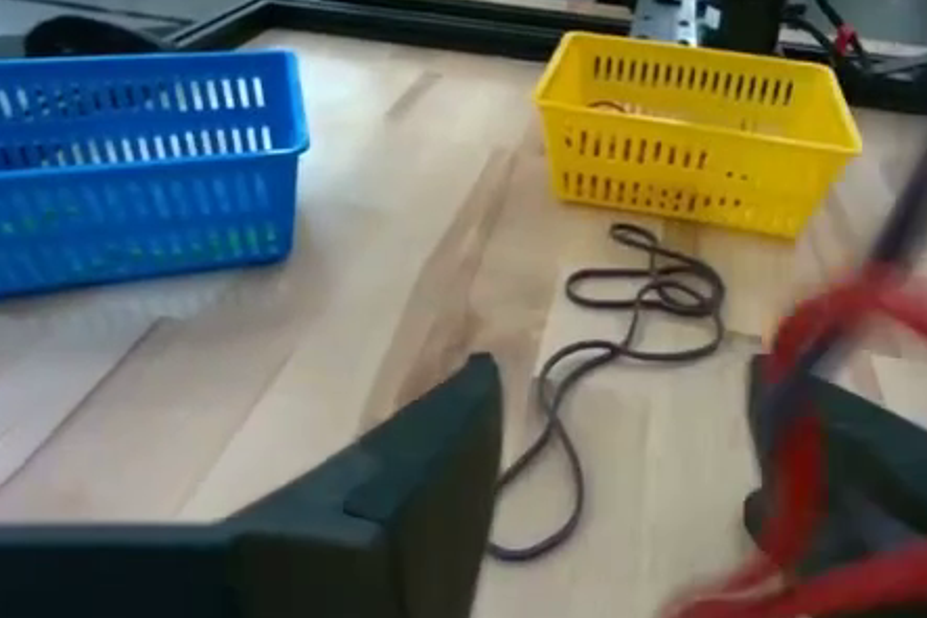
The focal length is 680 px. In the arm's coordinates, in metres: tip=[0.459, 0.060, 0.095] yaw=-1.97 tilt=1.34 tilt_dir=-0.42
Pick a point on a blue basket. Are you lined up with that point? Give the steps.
Blue basket: at (93, 170)
Spot straight below the gripper: below the picture
Gap right in the picture ~ -0.170 m
Gap up in the picture ~ 0.130 m
Picture right, in the arm's axes = (cos(yaw), sin(yaw)) = (cos(-1.97), sin(-1.97)) = (-0.389, -0.921)
Picture up, in the arm's axes = (-sin(yaw), cos(yaw)) = (0.921, -0.389)
Move = gap right * picture right + gap up * picture up = -0.170 * (-0.389, -0.921) + 0.130 * (0.921, -0.389) = (0.186, 0.106) m
Target = tip + move = (0.459, 0.060) + (0.186, 0.106) = (0.645, 0.166) m
Length of the move = sqrt(0.186**2 + 0.106**2) = 0.214 m
Lined up (within 0.02 m)? 0.214 >= 0.02, so no
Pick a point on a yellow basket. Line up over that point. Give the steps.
Yellow basket: at (697, 133)
Spot straight below the gripper: below the picture
Gap right in the picture ~ 0.053 m
Gap up in the picture ~ 0.209 m
Picture right, in the arm's axes = (cos(yaw), sin(yaw)) = (cos(-1.97), sin(-1.97)) = (-0.389, -0.921)
Picture up, in the arm's axes = (-sin(yaw), cos(yaw)) = (0.921, -0.389)
Move = gap right * picture right + gap up * picture up = 0.053 * (-0.389, -0.921) + 0.209 * (0.921, -0.389) = (0.172, -0.130) m
Target = tip + move = (0.459, 0.060) + (0.172, -0.130) = (0.631, -0.070) m
Length of the move = sqrt(0.172**2 + (-0.130)**2) = 0.216 m
Already lined up (within 0.02 m)? 0.216 >= 0.02, so no
